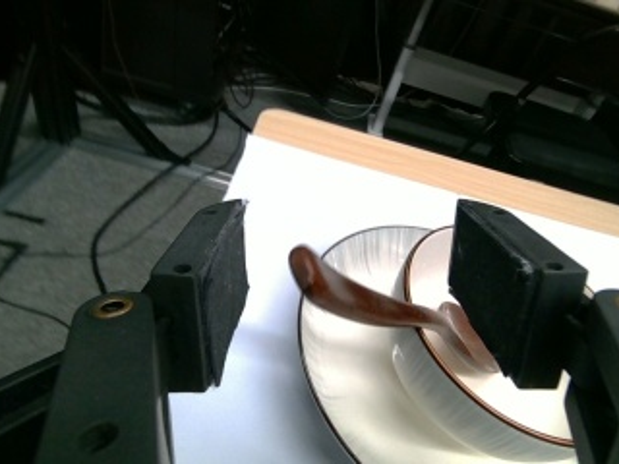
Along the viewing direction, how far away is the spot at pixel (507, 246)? 3.3 inches.
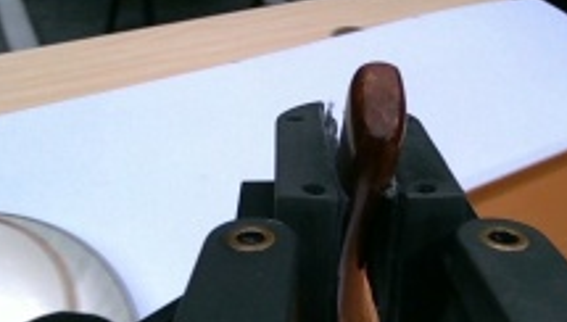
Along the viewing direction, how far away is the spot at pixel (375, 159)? 3.3 inches.
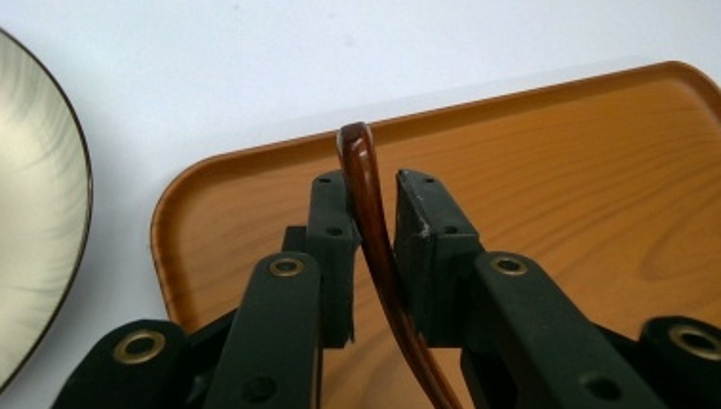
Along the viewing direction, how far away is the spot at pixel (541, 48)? 11.0 inches.
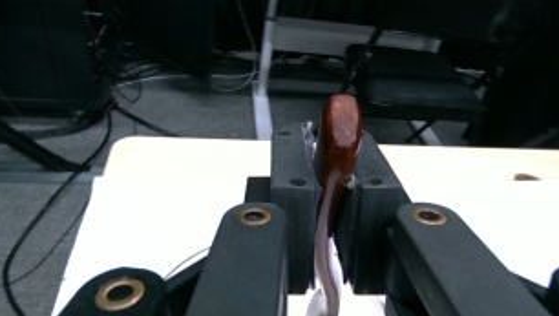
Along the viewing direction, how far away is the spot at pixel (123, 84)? 71.9 inches.
